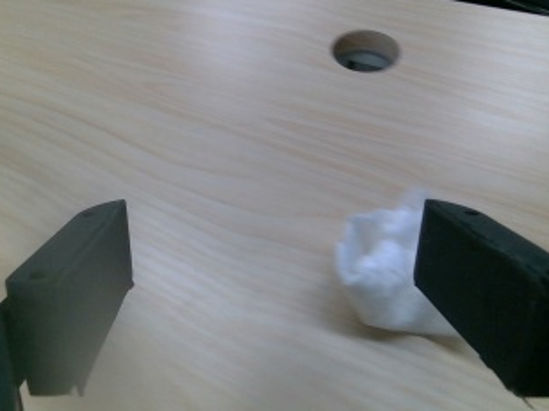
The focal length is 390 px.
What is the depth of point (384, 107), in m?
0.256
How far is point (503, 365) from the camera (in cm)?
7.2
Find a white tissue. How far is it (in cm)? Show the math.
Location: (376, 249)
Opposite edges: (377, 209), (402, 330)
Size in pixels = √((402 − 377)² + (330 − 209)²) = 124 px
Physical size ≈ 5.5 cm
Depth = focal length × physical size / size in pixels = 390 × 5.5 / 124 = 17.3 cm
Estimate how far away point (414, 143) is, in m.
0.237
